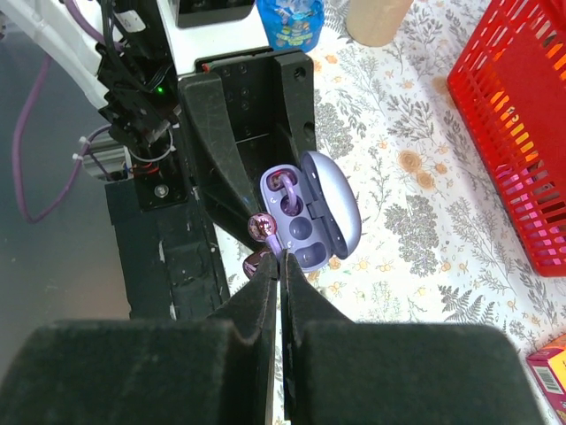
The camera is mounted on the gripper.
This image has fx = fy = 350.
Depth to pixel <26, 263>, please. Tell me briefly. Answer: 0.460 meters.
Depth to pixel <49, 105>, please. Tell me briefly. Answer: 0.538 meters.
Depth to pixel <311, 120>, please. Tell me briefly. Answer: 0.215 meters.
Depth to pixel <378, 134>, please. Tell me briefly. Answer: 0.587 meters.
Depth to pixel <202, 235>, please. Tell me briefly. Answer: 0.503 meters.
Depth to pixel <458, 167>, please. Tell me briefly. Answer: 0.584 meters.
